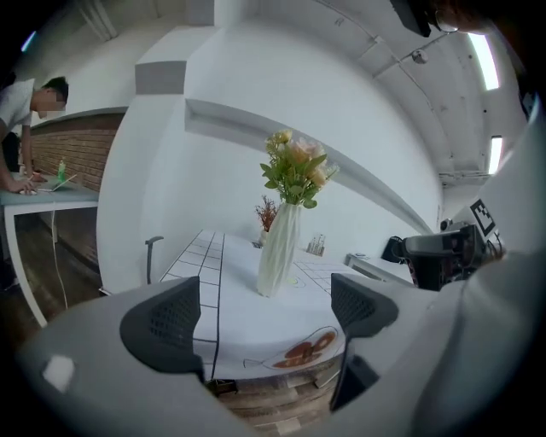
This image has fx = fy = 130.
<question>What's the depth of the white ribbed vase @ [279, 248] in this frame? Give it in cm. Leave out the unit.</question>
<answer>25.0</answer>
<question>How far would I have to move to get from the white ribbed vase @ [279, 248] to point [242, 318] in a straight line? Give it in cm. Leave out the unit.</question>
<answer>14.4</answer>
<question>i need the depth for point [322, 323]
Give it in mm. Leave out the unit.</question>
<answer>205</answer>
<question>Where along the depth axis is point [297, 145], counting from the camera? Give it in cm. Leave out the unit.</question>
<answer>21.9</answer>
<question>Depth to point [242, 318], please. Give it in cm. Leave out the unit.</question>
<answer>18.1</answer>
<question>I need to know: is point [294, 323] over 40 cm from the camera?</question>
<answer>Nope</answer>
